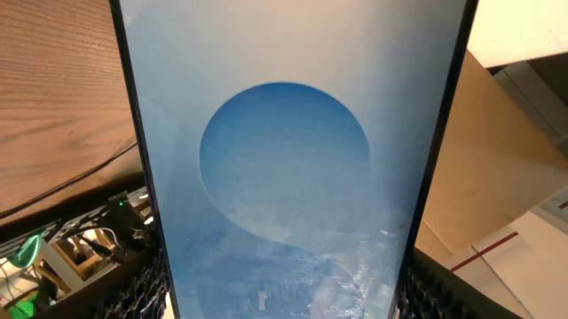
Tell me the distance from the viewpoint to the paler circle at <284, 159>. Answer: 7.8 centimeters
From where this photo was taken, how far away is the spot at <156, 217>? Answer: 8.3 centimeters
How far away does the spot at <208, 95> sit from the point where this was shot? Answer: 7.1 centimeters
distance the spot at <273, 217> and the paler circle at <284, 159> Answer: 1.8 centimeters
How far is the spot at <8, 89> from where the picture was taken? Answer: 19.7 centimeters
